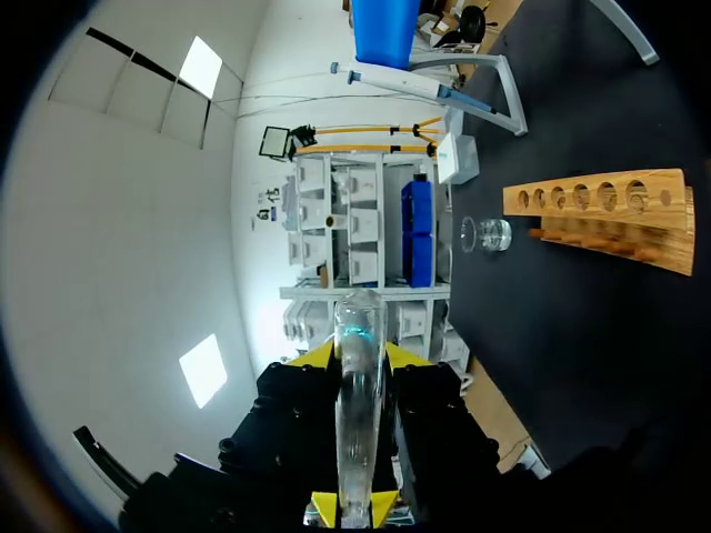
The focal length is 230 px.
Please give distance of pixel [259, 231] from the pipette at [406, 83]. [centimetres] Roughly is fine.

248 centimetres

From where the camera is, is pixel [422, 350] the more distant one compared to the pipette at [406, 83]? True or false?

true

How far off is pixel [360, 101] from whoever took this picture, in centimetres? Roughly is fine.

214 centimetres

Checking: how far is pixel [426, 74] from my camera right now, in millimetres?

1988 millimetres

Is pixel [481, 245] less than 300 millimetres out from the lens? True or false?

false

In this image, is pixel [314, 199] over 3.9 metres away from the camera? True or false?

false

